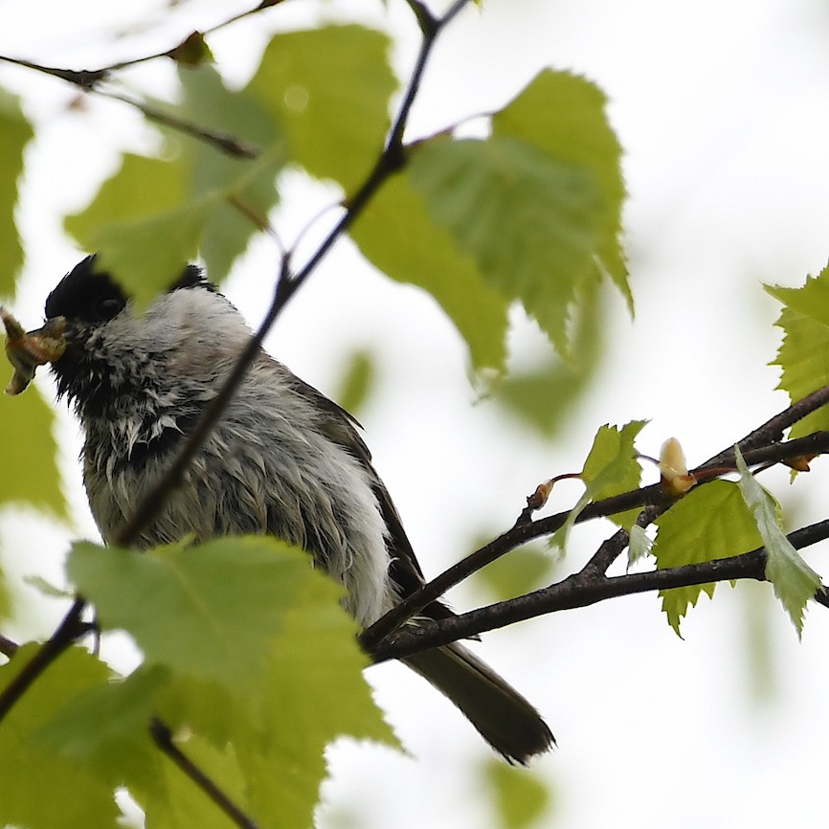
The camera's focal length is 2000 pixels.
Could you work out the distance between the spot at (x=134, y=252) and the bird at (x=239, y=460)? Report lengths in m. Just the number. 0.130
Which of the spot at (x=585, y=157) or the bird is the shorter distance from the camera? spot at (x=585, y=157)
In this image, is the spot at (x=337, y=712) over 0.078 meters away from the camera? True or false? true
If I'm looking through this camera, how far away is the spot at (x=91, y=327)? Report lengths in m. Just the number. 0.332
